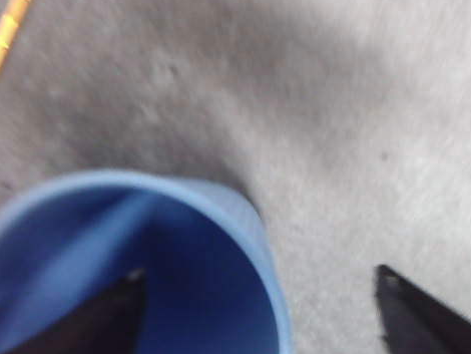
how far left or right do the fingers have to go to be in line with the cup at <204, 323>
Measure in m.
0.022 to the left

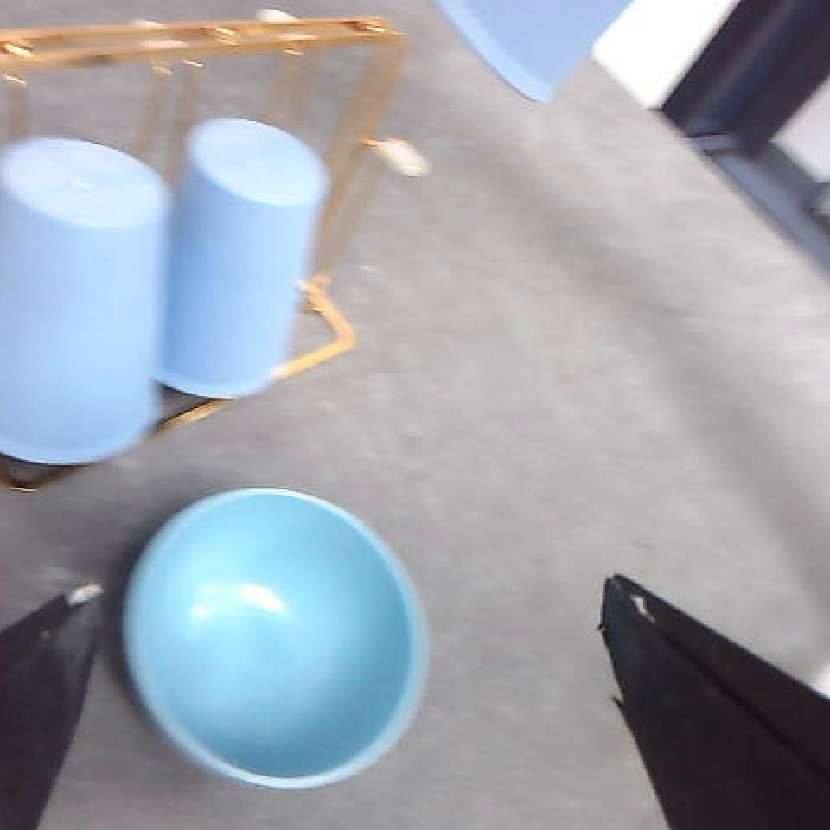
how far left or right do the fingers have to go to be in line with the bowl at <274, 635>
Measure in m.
0.036 to the left

